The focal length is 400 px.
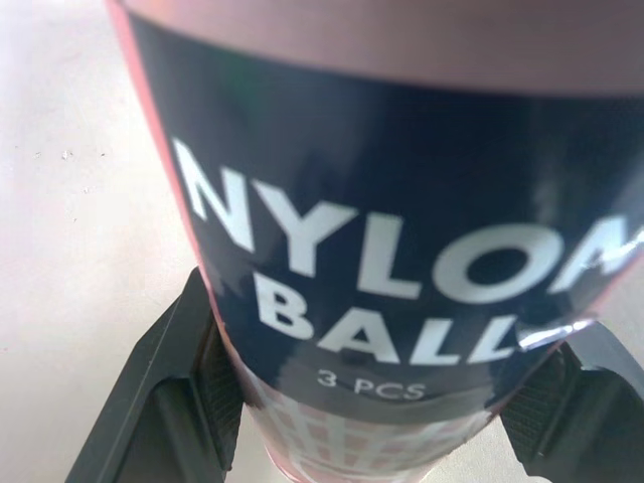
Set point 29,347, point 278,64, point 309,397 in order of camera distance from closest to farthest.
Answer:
point 278,64 < point 309,397 < point 29,347

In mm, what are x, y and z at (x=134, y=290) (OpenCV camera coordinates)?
(-57, 16, 120)

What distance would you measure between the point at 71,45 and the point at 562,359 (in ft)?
0.638

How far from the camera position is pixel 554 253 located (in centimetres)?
4.6

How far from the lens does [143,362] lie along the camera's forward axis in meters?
0.060

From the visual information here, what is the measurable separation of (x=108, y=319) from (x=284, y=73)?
10.6 cm

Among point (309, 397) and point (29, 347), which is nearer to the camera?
point (309, 397)

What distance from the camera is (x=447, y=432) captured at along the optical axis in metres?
0.062

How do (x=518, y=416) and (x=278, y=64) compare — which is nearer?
(x=278, y=64)

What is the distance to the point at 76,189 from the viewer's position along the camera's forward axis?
0.435ft

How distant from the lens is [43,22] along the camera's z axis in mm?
162

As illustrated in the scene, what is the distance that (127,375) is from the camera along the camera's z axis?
0.058m

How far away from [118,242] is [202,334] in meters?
0.080

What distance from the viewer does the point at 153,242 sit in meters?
0.126

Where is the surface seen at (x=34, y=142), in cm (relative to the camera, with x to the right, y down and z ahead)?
(-10.3, -3.4, 13.9)

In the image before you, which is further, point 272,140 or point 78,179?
point 78,179

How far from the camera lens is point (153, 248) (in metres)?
0.126

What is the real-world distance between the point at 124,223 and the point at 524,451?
0.124 meters

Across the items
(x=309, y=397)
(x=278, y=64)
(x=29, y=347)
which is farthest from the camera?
(x=29, y=347)

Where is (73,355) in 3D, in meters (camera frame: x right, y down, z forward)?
(-0.071, 0.033, 0.111)

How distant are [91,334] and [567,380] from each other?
117 mm

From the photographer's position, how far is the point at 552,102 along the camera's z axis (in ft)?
0.118

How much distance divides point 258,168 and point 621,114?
0.036m
